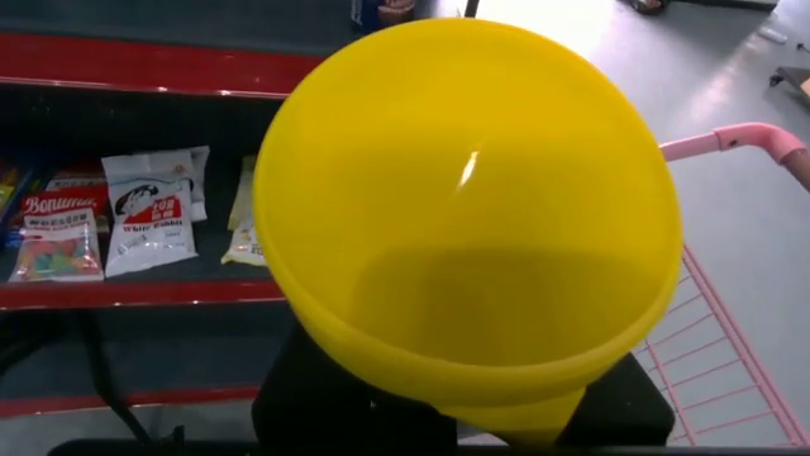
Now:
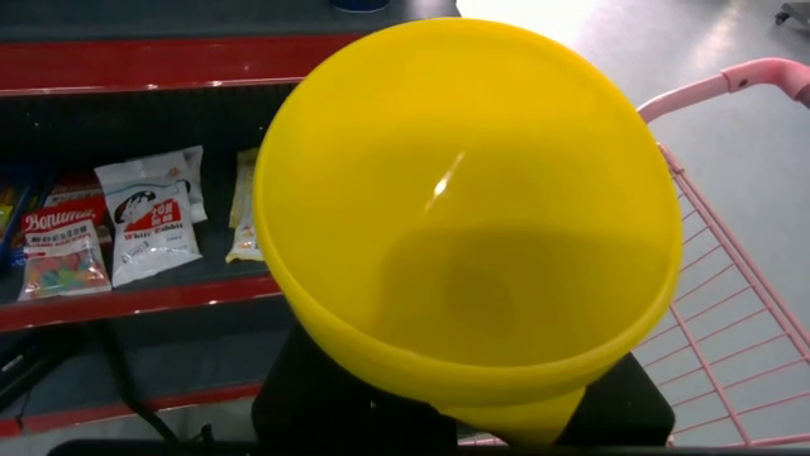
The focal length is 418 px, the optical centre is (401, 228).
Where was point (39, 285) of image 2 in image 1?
[32, 268]
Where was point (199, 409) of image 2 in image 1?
[172, 408]
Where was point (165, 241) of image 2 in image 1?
[163, 236]
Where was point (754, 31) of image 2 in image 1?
[749, 90]
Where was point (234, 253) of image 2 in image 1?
[230, 255]
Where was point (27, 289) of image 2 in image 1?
[19, 271]
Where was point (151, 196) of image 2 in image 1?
[154, 191]
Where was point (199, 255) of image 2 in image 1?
[195, 253]
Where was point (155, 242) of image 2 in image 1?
[152, 236]
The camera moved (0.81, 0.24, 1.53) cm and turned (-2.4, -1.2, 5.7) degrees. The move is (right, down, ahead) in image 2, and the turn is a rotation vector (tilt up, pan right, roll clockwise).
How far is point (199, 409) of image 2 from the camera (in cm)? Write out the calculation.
Match in image 1: (172, 408)
Lens distortion: small
Corrected for the turn = (172, 408) rotated by (2.4, 1.2, -5.7) degrees = (205, 406)
Disparity in x = 205 - 199 = 6 px, too small to triangulate
Estimated depth ~ 99.0 cm
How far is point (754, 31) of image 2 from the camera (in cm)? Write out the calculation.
Match in image 1: (749, 90)
Lens distortion: small
Corrected for the turn = (749, 90) rotated by (2.4, 1.2, -5.7) degrees = (753, 32)
Disparity in x = 753 - 754 = -1 px, too small to triangulate
Estimated depth ~ 219.9 cm
